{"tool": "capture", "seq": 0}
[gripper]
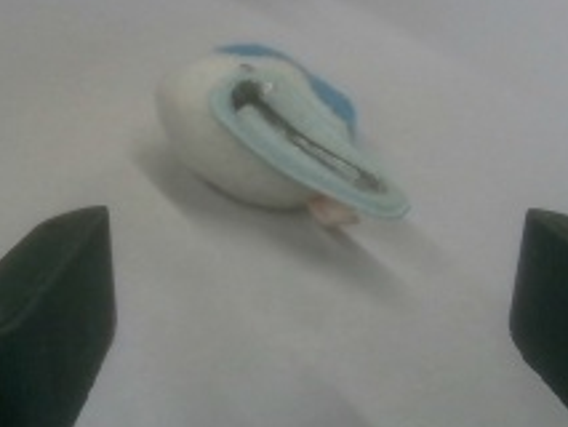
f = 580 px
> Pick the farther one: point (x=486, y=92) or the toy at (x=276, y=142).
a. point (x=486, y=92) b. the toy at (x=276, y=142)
a. point (x=486, y=92)
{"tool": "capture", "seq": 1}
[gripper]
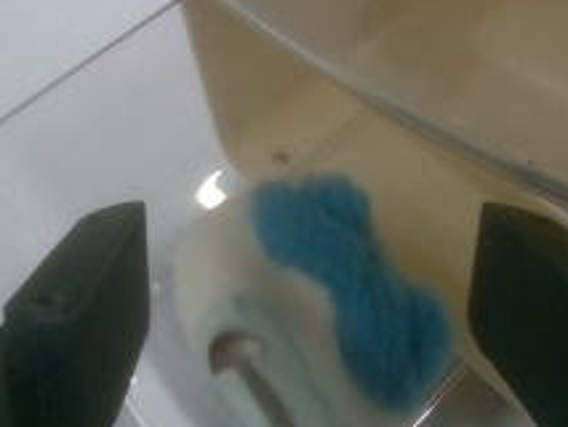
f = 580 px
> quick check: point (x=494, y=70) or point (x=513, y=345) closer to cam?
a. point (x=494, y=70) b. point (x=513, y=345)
b. point (x=513, y=345)
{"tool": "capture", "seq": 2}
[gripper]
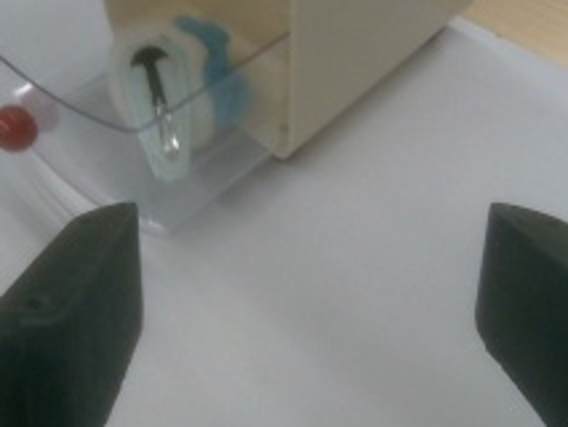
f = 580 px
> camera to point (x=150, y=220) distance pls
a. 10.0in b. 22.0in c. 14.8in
a. 10.0in
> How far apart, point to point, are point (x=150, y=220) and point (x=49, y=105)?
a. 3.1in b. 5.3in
a. 3.1in
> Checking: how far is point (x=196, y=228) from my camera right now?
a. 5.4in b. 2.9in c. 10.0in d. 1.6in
c. 10.0in
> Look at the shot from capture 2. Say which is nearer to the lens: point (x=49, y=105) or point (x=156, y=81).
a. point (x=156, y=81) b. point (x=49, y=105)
b. point (x=49, y=105)
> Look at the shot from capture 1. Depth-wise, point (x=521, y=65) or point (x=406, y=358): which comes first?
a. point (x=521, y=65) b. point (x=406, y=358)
b. point (x=406, y=358)
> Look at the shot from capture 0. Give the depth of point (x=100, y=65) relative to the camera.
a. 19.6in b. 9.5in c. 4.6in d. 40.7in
b. 9.5in
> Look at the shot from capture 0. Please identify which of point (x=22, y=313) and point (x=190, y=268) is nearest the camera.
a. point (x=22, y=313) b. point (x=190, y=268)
a. point (x=22, y=313)
